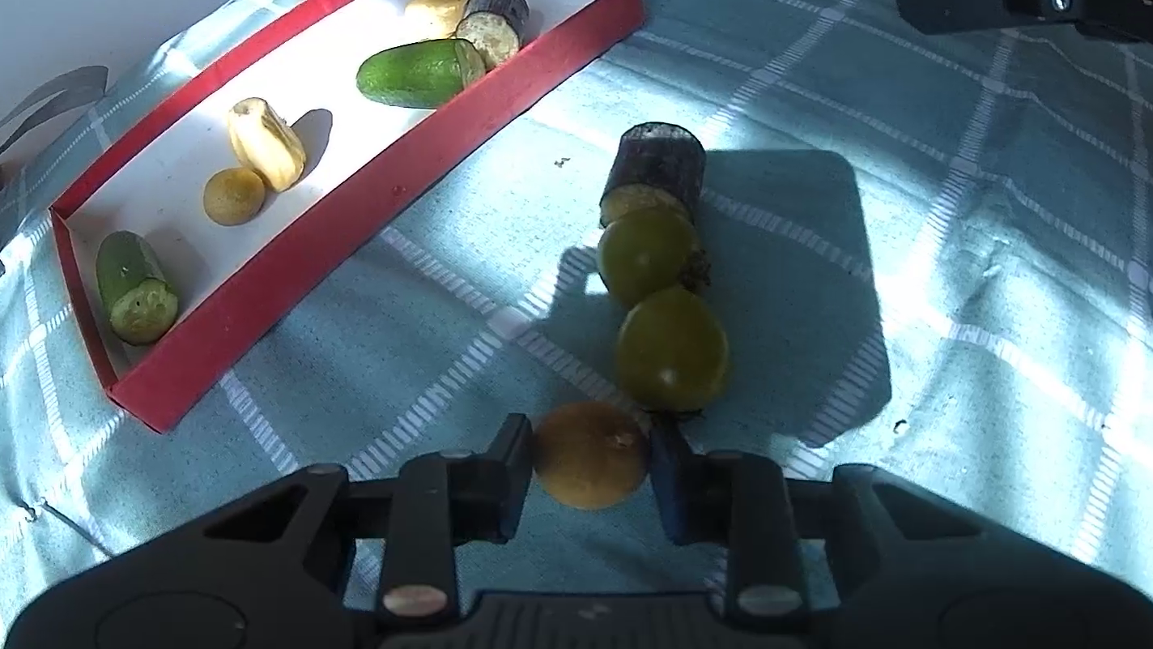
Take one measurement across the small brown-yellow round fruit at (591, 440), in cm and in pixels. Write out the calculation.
Actual span ~ 2.7 cm
Opposite edges: (591, 401), (591, 510)
Apparent span = 510 - 401 = 109 px
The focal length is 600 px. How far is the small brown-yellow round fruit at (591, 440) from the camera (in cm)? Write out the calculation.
Distance = focal length * actual span / apparent span = 600 * 2.7 / 109 = 14.9 cm
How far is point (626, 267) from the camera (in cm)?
17.9
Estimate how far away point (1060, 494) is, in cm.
14.1
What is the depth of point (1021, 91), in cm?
26.4
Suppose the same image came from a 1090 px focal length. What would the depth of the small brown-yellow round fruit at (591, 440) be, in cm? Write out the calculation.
Distance = focal length * actual span / apparent span = 1090 * 2.7 / 109 = 27.0 cm
